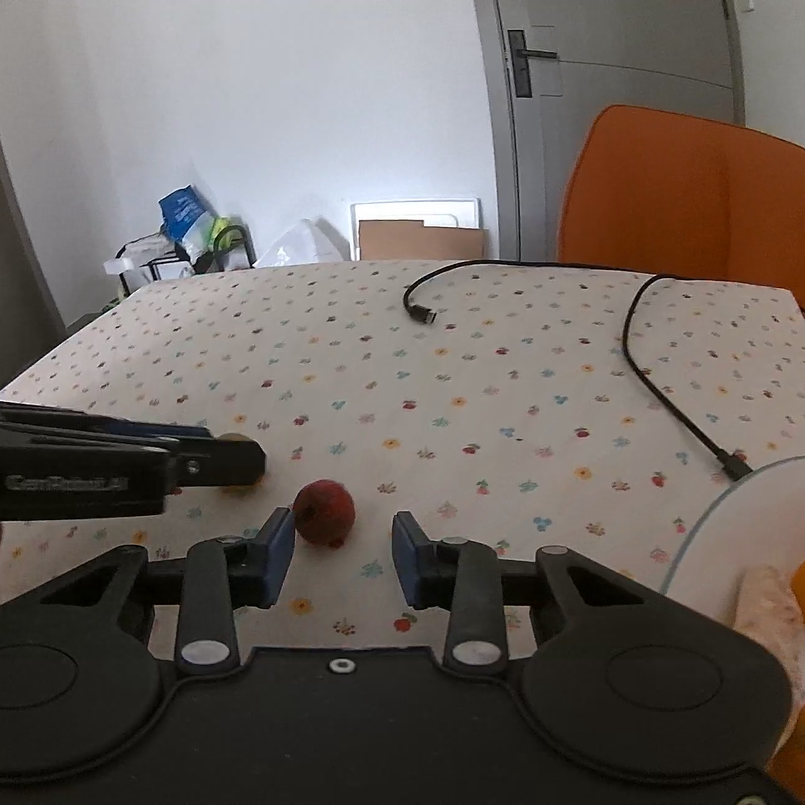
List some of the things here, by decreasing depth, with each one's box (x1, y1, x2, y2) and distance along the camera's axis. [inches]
1. blue plastic package: [159, 186, 215, 264], 63.5 in
2. brown cardboard box: [359, 220, 487, 261], 59.5 in
3. white plastic bag: [256, 219, 346, 268], 57.7 in
4. dark red ball: [292, 479, 355, 549], 6.4 in

